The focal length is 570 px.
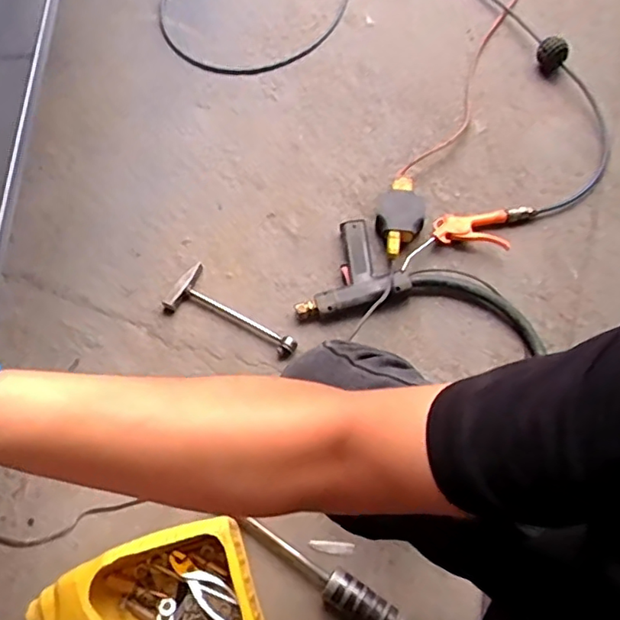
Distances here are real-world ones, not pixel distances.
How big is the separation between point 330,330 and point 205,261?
267mm

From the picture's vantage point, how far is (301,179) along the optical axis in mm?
1091

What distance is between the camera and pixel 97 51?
1.21 meters

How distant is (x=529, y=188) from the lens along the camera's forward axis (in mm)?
1044

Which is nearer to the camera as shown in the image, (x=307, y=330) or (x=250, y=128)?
(x=307, y=330)

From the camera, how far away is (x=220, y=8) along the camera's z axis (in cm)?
129.5

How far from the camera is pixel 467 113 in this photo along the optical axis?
3.702 ft

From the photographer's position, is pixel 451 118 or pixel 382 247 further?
pixel 451 118

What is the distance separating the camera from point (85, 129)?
1164mm

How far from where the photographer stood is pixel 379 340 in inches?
38.00

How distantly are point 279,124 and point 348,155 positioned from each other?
0.520 ft

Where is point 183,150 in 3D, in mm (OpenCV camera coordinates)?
(-251, -317, 1133)

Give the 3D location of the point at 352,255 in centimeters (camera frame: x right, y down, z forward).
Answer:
(7.5, -9.6, 100.9)

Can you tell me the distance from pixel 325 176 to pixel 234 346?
375 millimetres

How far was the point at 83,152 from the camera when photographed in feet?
3.75

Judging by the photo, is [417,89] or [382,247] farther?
[417,89]

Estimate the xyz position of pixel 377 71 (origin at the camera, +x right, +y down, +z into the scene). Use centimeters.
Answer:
(14.1, -49.9, 119.5)

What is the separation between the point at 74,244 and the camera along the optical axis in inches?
41.32

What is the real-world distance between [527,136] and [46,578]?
1125 millimetres

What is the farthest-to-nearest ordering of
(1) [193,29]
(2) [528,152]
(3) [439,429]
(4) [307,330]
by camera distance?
(1) [193,29]
(2) [528,152]
(4) [307,330]
(3) [439,429]

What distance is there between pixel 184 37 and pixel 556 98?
803 millimetres

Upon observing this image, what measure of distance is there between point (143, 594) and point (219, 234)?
60.4 centimetres

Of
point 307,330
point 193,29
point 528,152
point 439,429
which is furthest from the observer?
point 193,29
